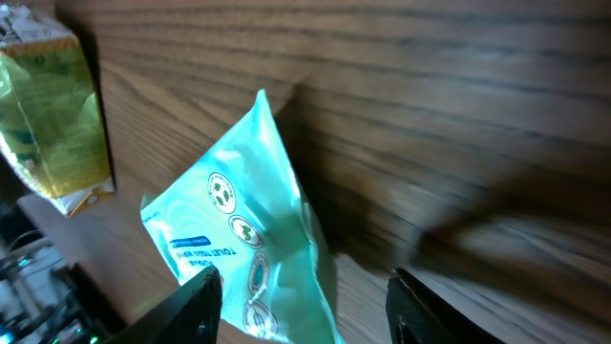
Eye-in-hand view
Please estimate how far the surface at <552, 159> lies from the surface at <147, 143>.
196 mm.
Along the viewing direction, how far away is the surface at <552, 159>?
69 mm.
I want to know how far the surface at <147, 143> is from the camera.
192 mm.
